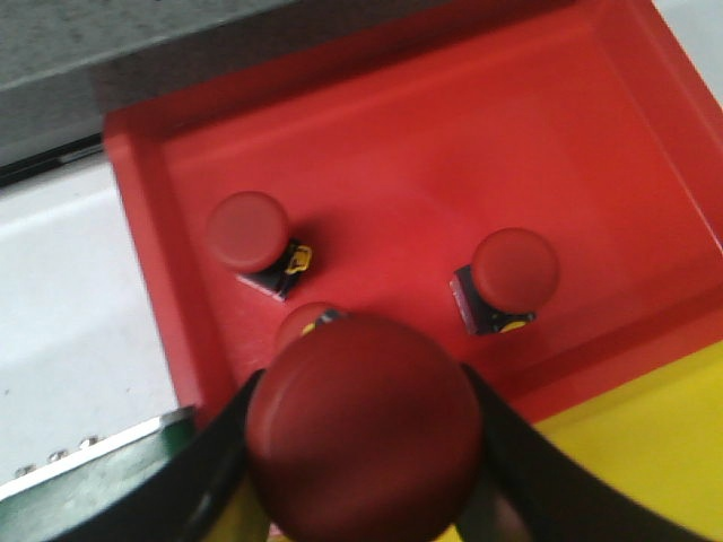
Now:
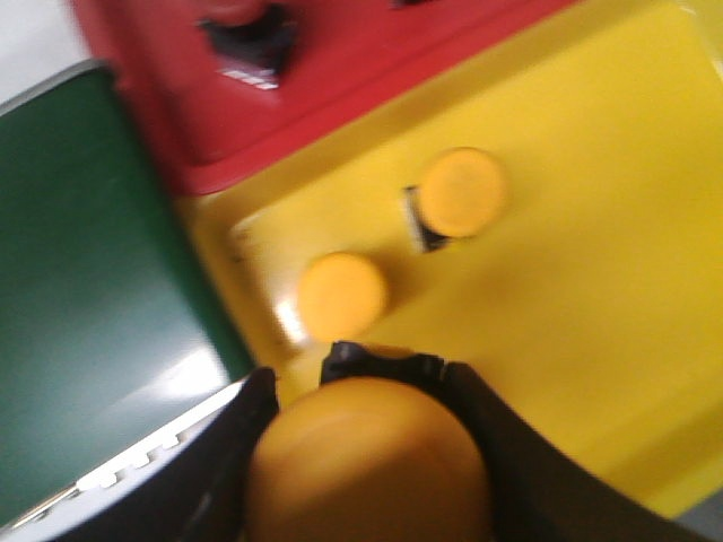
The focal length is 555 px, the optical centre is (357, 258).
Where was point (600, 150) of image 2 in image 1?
[700, 516]
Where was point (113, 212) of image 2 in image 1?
out of view
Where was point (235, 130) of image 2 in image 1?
hidden
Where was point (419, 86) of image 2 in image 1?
hidden
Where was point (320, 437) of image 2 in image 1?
moved
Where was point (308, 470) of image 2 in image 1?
moved
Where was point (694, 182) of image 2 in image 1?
out of view
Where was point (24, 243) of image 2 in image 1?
out of view
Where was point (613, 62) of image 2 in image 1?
[717, 418]
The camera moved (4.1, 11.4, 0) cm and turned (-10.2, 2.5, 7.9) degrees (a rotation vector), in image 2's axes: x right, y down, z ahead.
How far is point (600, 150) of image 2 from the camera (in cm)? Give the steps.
Same point in image 1: (700, 516)
Lens distortion: small
Without the rotation = (700, 516) rotated by (10.2, -2.5, -7.9) degrees = (673, 357)
Shift in y = 357 - 150 = 207 px
Pixels from centre = 357 - 258 = 99 px
Depth = (focal length × move down - pixels from centre × move ahead) / shift = (555 × 11.4 - 99 × 0) / 207 = (6327 - 0) / 207 = 6327 / 207 = 30.6 cm
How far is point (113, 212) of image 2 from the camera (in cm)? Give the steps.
Same point in image 1: out of view, so can't triangulate
Depth by eye ≈ 23.6 cm
